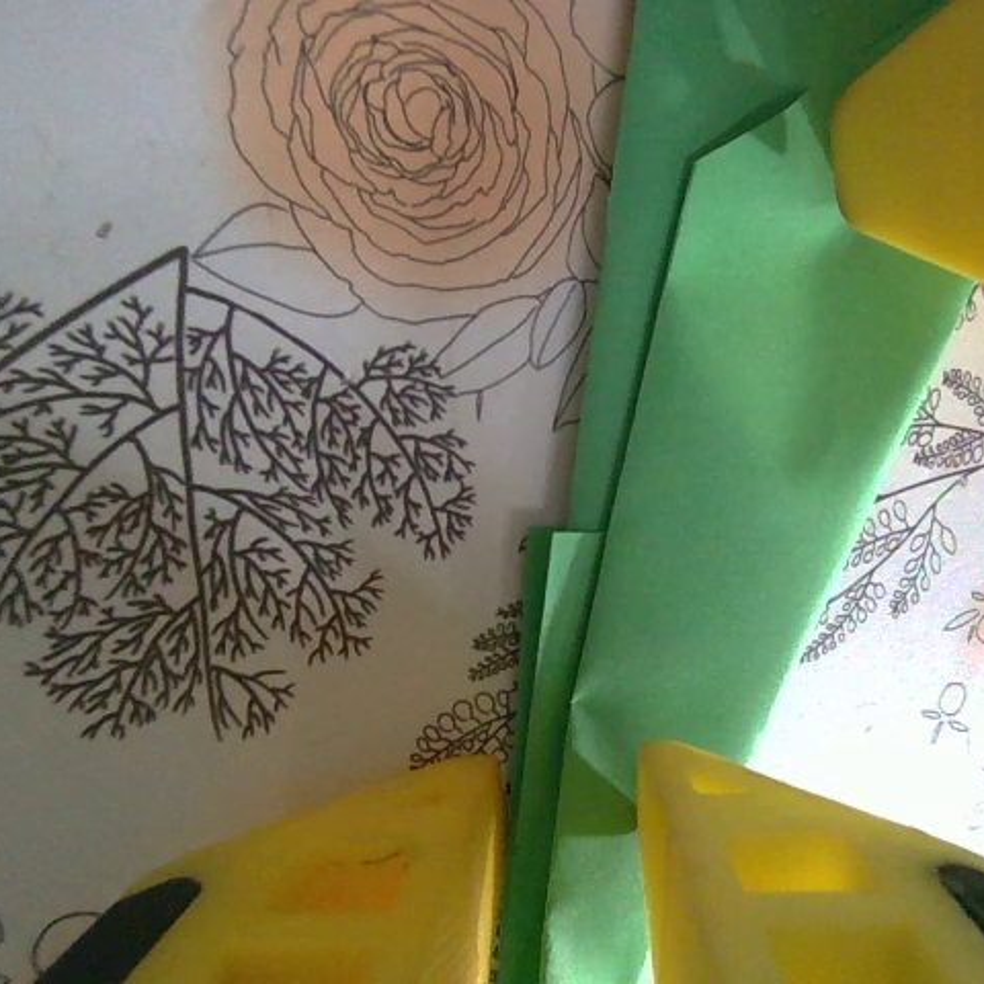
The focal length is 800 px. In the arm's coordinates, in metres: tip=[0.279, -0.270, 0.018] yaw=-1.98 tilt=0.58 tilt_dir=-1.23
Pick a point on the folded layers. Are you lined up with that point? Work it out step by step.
Folded layers: at (751, 472)
Where the gripper would land: (556, 775)
Gap right in the image ≈ 0.027 m
Gap up in the image ≈ 0.037 m
Image right, in the arm's axes = (cos(yaw), sin(yaw)) = (cos(-1.98), sin(-1.98)) = (-0.398, -0.917)
Image up, in the arm's axes = (-sin(yaw), cos(yaw)) = (0.917, -0.398)
Move = gap right * image right + gap up * image up = 0.027 * (-0.398, -0.917) + 0.037 * (0.917, -0.398) = (0.023, -0.039) m
New position = tip + move = (0.279, -0.270) + (0.023, -0.039) = (0.302, -0.309) m
Length of the move = sqrt(0.023^2 + (-0.039)^2) = 0.045 m
Lined up (within 0.02 m)? 0.045 >= 0.02, so no
